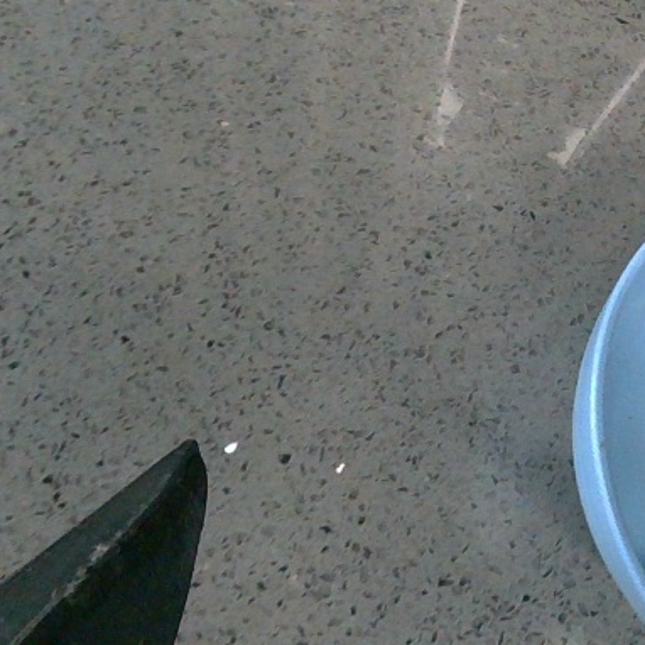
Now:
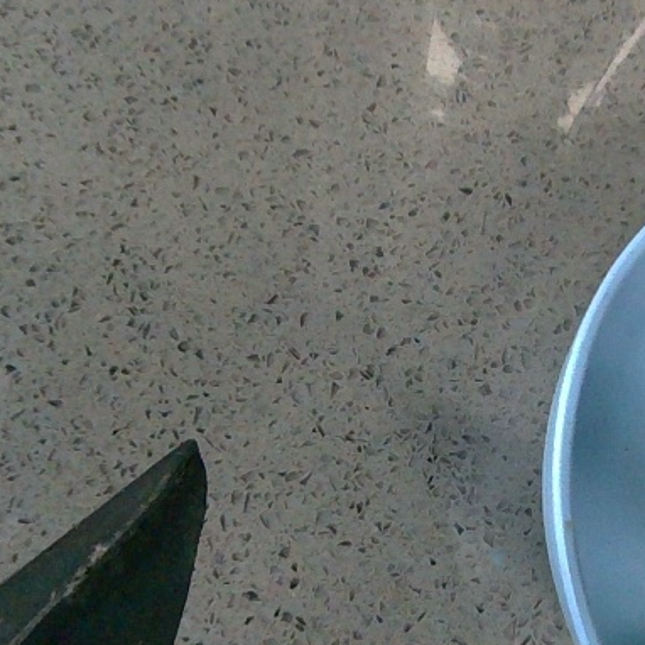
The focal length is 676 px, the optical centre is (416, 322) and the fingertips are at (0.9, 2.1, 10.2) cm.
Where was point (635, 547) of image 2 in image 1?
[639, 495]
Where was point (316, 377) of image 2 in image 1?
[378, 354]
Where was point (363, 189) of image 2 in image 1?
[416, 203]
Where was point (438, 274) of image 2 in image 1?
[476, 274]
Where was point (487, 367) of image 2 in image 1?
[516, 350]
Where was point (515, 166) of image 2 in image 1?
[538, 189]
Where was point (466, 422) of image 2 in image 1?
[500, 394]
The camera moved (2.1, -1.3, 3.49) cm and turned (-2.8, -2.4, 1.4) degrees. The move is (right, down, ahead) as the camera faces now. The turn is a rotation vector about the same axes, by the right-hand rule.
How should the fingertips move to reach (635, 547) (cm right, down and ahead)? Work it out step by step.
In image 1: (639, 495)
Lens distortion: small
Corrected for the turn = (639, 495) rotated by (2.8, 2.4, -1.4) degrees = (672, 457)
Parallax in y = 457 - 547 = -90 px
Pixels from centre = 457 - 322 = 135 px
Depth = (focal length × move down - pixels from centre × move ahead) / parallax = (676 × (-1.3) - 135 × 3.49) / (-90) = (-878.8 - 471.15) / (-90) = -1349.95 / (-90) = 15.0 cm
Right of the camera = (x - centre x) × depth / focal length = (635 - 416) × 15.0 / 676 = 4.9 cm
Down from the camera = (y - centre y) × depth / focal length = (547 - 322) × 15.0 / 676 = 5.0 cm
Offset = (right, down, depth) - fingertips = (4.9, 5.0, 15.0) - (0.9, 2.1, 10.2) = (4.0, 2.9, 4.8) cm
Would closing now pinch that exact spot? no
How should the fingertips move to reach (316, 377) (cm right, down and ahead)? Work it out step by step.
In image 1: (378, 354)
Lens distortion: small
Corrected for the turn = (378, 354) rotated by (2.8, 2.4, -1.4) degrees = (407, 321)
Parallax in x = 407 - 316 = 91 px
Pixels from centre = 407 - 416 = -9 px
Depth = (focal length × move right - pixels from centre × move ahead) / parallax = (676 × 2.1 - (-9) × 3.49) / 91 = (1419.6 - (-31.41)) / 91 = 1451.01 / 91 = 15.9 cm
Right of the camera = (x - centre x) × depth / focal length = (316 - 416) × 15.9 / 676 = -2.4 cm
Down from the camera = (y - centre y) × depth / focal length = (377 - 322) × 15.9 / 676 = 1.3 cm
Offset = (right, down, depth) - fingertips = (-2.4, 1.3, 15.9) - (0.9, 2.1, 10.2) = (-3.3, -0.8, 5.7) cm
Would closing now pinch that exact spot? no
